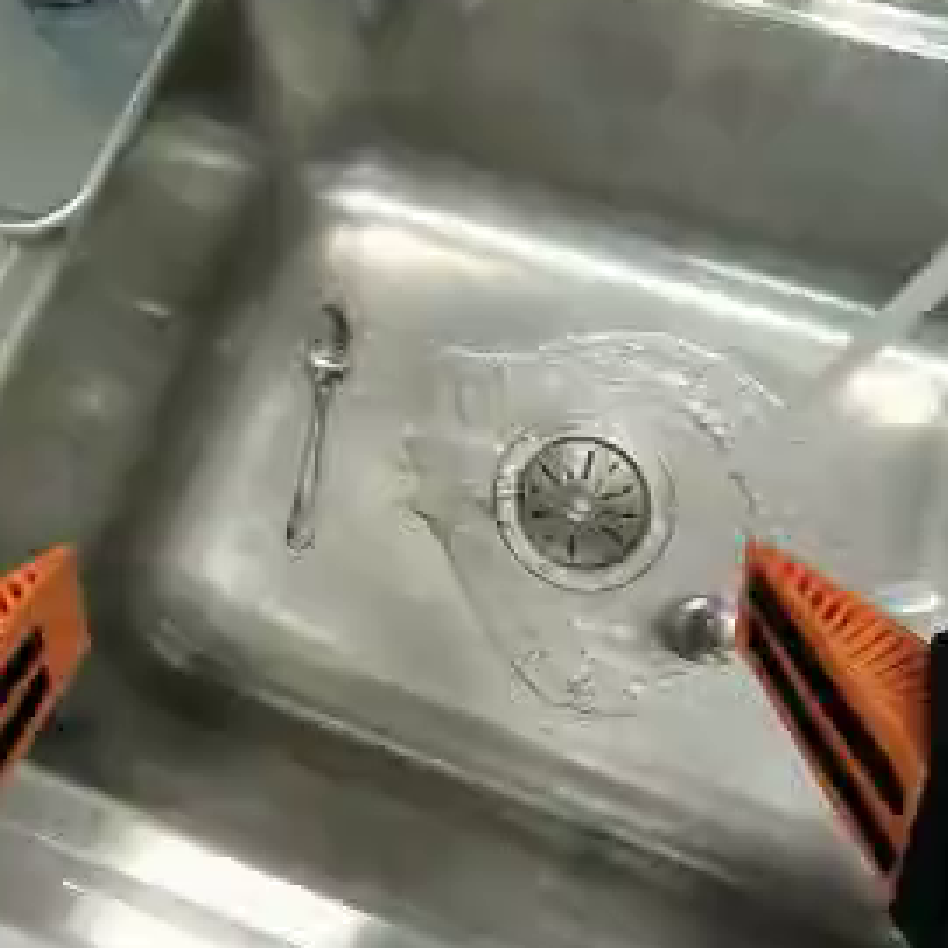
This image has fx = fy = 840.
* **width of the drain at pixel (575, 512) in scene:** 10 cm.
